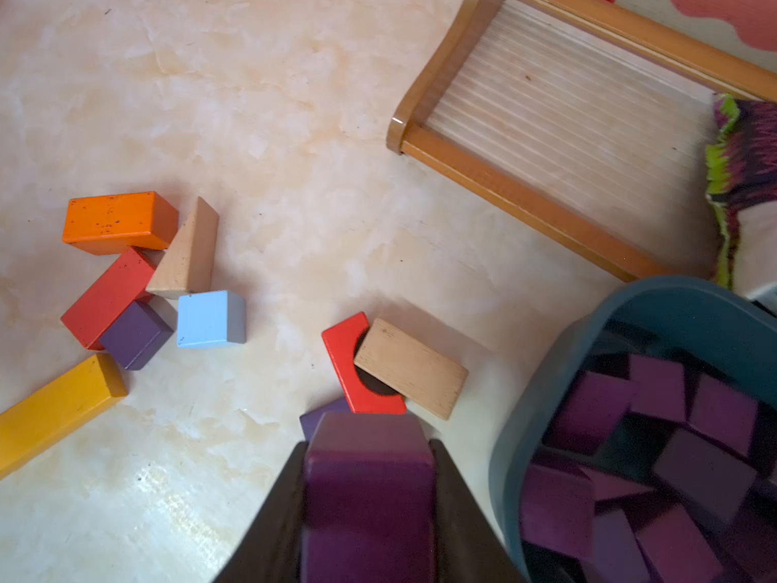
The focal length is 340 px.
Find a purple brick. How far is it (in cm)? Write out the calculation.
Pixel: (368, 500)
Endpoints: (305, 497), (435, 499)
Apparent size = sqrt((435 - 305)^2 + (499 - 497)^2) = 130 px
True size: about 2.8 cm
Distance = focal length * true size / apparent size = 340 * 2.8 / 130 = 7.3 cm
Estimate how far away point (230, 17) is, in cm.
30.6
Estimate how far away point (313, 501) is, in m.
0.075
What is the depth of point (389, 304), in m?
0.235
